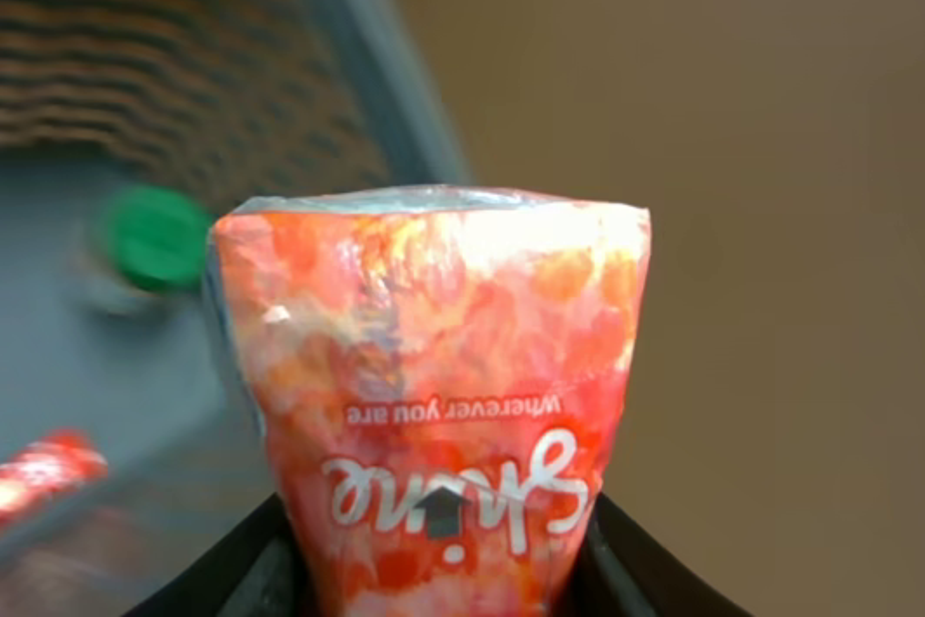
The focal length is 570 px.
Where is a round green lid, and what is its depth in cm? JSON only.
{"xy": [157, 225], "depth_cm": 34.6}
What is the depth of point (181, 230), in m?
0.355
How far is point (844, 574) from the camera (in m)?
0.582
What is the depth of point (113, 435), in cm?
37.3
